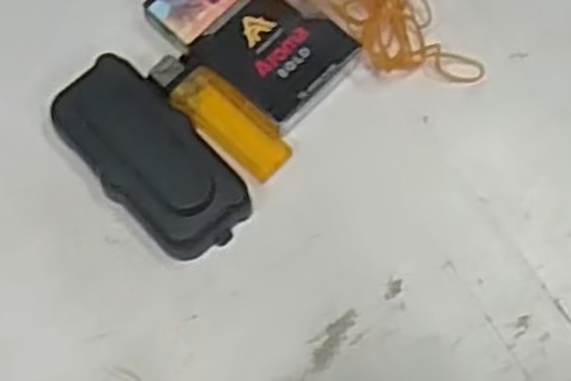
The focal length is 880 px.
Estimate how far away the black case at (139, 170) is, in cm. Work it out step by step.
Opposite edges: (77, 78), (225, 245)
Actual size ≈ 10.9 cm
Apparent size = √((225 − 77)² + (245 − 78)²) = 223 px
Distance from the camera = focal length × actual size / apparent size = 880 × 10.9 / 223 = 43.0 cm
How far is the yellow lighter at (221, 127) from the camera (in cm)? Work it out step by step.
Opposite edges: (161, 59), (281, 168)
Actual size ≈ 8.2 cm
Apparent size = √((281 − 161)² + (168 − 59)²) = 162 px
Distance from the camera = focal length × actual size / apparent size = 880 × 8.2 / 162 = 44.5 cm
